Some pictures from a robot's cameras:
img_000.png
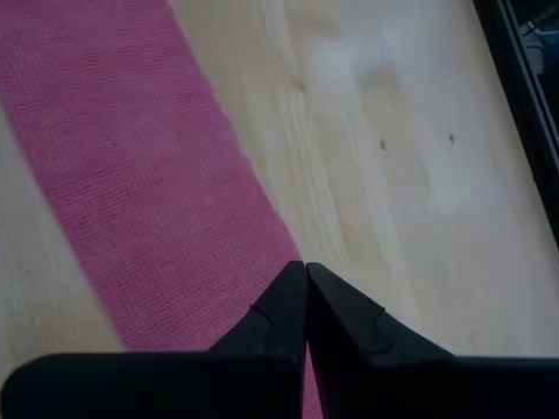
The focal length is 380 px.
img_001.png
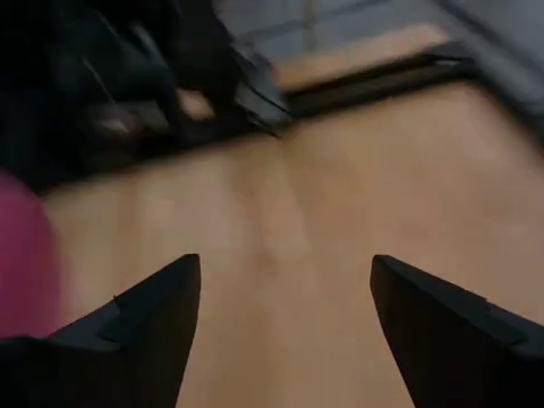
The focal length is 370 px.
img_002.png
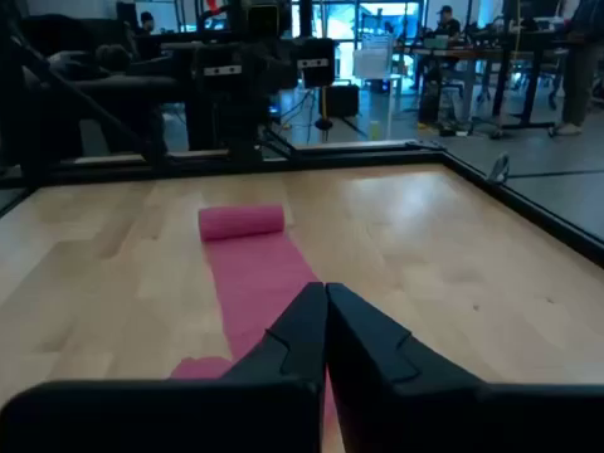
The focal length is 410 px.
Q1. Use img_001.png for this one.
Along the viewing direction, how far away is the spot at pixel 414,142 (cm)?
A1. It's about 50.2 cm away.

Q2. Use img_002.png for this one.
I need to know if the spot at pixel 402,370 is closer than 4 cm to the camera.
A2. no

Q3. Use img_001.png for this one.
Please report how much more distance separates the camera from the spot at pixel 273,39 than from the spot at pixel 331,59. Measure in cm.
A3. Approximately 173.1 cm.

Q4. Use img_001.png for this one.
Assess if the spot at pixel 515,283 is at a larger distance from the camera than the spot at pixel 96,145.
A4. yes

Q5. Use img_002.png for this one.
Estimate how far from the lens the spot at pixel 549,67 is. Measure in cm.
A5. Somewhere near 463.8 cm.

